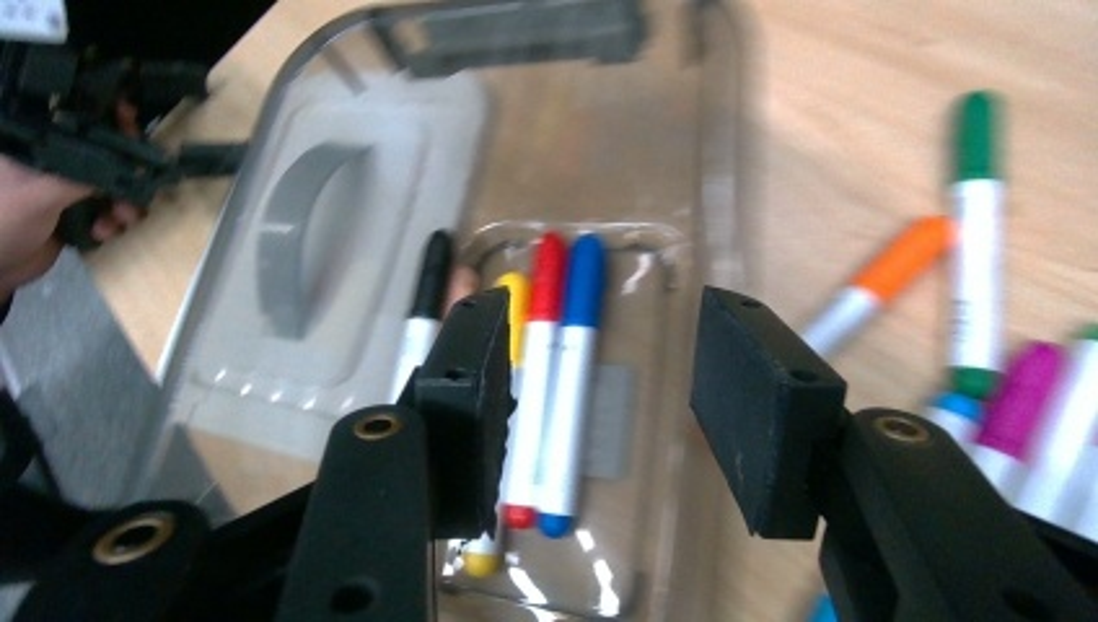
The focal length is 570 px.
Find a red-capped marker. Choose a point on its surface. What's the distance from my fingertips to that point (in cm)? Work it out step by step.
Where the fingertips would meet: at (592, 343), depth ≈ 11.2 cm
Red-capped marker: at (550, 260), depth ≈ 27.1 cm
Forward = object depth − fingertip depth = 27.1 − 11.2 = 15.9 cm
Right of the fingertips ≈ -0.8 cm
Down from the fingertips ≈ -3.1 cm
Straight-line distance = √(forward² + right² + down²) = √(15.9² + (-0.8)² + (-3.1)²) = 16.2 cm
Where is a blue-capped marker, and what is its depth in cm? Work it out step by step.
Position in the image: (583, 283)
Opposite edges: (552, 537), (590, 234)
Size in pixels = √((590 − 552)² + (537 − 234)²) = 305 px
Actual size ≈ 13.8 cm
Depth = focal length × actual size / size in pixels = 570 × 13.8 / 305 = 25.8 cm
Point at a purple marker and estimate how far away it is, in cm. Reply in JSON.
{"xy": [1019, 400], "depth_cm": 20.1}
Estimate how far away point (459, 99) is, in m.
0.348
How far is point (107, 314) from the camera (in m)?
1.344
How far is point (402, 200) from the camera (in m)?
0.327
